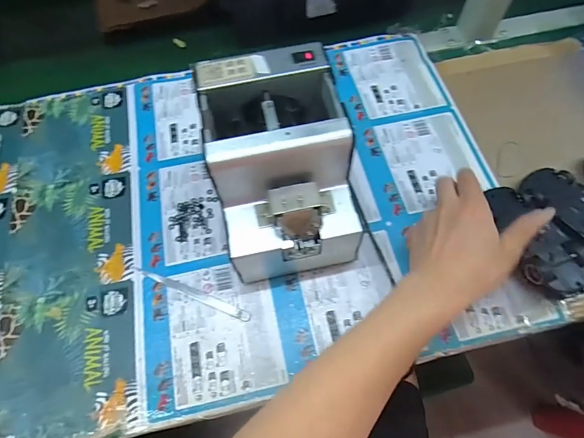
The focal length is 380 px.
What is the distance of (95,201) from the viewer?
45.7cm

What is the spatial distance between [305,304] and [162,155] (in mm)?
268

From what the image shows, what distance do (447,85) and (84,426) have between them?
1.970 ft

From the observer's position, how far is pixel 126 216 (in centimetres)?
44.8

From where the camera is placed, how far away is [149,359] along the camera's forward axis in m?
0.374

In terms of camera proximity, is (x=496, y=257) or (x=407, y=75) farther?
(x=407, y=75)

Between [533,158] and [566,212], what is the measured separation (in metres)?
0.095

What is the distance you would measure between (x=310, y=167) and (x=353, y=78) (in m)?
0.246

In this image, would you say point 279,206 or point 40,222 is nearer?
point 279,206

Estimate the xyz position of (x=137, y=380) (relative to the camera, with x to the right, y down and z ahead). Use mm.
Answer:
(-150, 157, 366)

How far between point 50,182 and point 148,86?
0.186m

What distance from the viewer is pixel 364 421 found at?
0.912 feet

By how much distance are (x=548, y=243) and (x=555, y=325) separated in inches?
3.29

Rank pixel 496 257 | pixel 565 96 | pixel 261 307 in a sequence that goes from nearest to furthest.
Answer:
1. pixel 496 257
2. pixel 261 307
3. pixel 565 96

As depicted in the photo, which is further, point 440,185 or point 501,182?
point 501,182

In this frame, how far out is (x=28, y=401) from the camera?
361 mm

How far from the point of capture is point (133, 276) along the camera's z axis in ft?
1.359

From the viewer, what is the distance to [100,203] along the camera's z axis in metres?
0.456

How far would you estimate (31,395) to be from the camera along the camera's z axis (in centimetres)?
36.3

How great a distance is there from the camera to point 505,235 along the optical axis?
34.4 centimetres

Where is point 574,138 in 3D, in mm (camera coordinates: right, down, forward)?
(363, -104, 479)

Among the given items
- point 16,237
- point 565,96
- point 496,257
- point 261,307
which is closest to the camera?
point 496,257

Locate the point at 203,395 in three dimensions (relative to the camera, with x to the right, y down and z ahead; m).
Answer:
(-0.084, 0.169, 0.359)
